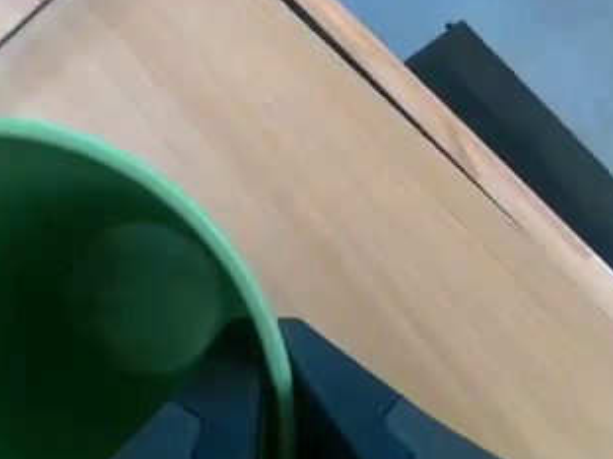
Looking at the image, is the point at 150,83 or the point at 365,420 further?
the point at 150,83

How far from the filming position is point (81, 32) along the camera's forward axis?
306mm

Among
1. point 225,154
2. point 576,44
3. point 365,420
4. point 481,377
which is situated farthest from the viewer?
point 576,44

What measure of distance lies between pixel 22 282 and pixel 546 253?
192 mm

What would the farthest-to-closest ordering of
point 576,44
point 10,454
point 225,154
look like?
point 576,44 → point 225,154 → point 10,454

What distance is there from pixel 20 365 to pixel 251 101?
0.171 metres

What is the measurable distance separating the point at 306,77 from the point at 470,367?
0.452 feet

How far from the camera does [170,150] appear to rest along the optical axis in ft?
0.935

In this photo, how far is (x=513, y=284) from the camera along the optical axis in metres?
0.254

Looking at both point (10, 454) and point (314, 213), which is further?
point (314, 213)

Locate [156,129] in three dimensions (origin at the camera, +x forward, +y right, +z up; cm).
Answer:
(28.8, -6.9, 4.6)

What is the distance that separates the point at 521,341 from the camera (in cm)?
24.9

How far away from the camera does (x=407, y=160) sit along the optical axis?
0.888 ft

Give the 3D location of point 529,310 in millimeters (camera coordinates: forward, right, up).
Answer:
(251, 81, -30)

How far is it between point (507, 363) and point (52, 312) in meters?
0.167

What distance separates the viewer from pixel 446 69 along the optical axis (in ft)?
2.641

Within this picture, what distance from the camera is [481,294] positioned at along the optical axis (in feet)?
0.835

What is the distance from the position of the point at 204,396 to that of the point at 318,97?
222mm

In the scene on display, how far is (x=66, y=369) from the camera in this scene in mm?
158

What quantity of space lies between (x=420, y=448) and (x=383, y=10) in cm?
140.9

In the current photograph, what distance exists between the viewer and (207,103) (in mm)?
289

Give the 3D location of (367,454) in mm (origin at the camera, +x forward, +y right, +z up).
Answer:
(65, 6, -22)

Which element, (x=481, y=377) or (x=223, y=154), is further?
(x=223, y=154)
